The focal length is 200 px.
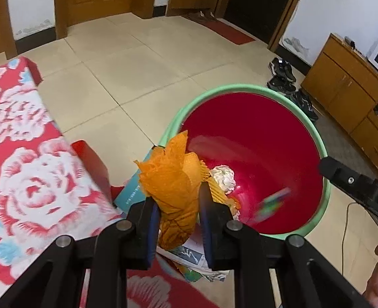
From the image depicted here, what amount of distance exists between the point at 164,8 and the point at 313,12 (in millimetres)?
1531

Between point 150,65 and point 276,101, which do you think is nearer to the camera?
point 276,101

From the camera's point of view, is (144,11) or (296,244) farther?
(144,11)

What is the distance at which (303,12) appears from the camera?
140.6 centimetres

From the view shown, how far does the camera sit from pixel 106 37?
4.264ft

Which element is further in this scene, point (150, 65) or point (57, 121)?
point (150, 65)

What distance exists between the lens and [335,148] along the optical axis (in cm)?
116.7

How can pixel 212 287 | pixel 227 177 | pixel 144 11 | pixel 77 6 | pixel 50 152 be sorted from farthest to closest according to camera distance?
pixel 144 11 > pixel 77 6 > pixel 212 287 > pixel 227 177 > pixel 50 152

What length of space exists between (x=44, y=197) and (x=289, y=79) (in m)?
1.74

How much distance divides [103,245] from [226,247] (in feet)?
0.15

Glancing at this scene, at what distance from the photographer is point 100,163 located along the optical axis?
1.042 ft

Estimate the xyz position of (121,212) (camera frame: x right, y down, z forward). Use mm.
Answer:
(-143, 126, 403)

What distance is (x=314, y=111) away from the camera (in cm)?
133.7

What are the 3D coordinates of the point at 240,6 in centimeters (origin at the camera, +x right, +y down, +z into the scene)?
(65.5, -176.6, 194.6)

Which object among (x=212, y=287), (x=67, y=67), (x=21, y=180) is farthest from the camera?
(x=67, y=67)

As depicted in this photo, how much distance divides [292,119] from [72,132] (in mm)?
850

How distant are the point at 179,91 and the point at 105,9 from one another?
4.251 feet

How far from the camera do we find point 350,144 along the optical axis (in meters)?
1.25

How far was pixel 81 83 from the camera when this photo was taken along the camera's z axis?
975 millimetres

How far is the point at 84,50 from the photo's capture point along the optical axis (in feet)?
3.76

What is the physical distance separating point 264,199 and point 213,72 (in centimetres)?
109.7

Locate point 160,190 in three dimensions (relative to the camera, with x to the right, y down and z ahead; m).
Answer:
(-0.014, 0.018, 0.100)

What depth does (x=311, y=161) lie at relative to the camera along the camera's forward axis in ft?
0.94
